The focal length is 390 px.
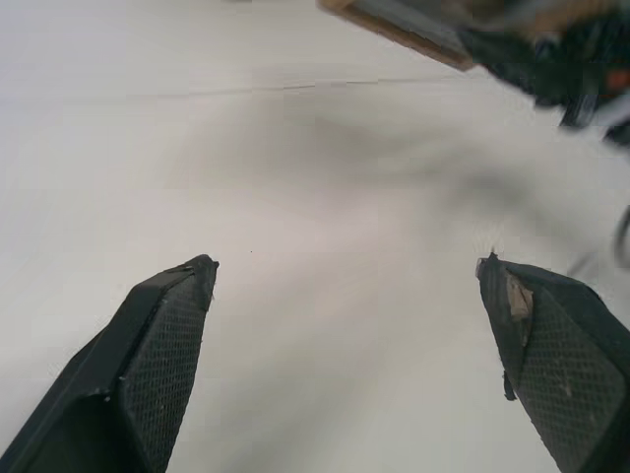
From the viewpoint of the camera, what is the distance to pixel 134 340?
0.204 ft

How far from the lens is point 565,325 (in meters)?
0.067

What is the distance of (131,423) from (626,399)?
7.4 centimetres

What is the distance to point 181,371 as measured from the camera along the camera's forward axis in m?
0.080

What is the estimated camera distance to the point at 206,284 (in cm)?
9.8

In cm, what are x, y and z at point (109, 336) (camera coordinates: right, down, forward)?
(-3.4, 1.6, 6.3)

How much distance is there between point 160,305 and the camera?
0.229 ft

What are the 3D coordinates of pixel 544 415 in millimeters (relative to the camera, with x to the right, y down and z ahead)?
(44, 34, 74)

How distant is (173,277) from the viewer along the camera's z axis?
0.268 ft

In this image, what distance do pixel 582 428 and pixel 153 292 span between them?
0.079m

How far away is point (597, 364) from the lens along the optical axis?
6.0 centimetres

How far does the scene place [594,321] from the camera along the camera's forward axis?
0.065 m

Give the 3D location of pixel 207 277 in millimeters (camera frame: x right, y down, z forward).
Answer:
(-27, 10, 99)

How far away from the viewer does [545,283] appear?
7.6 centimetres
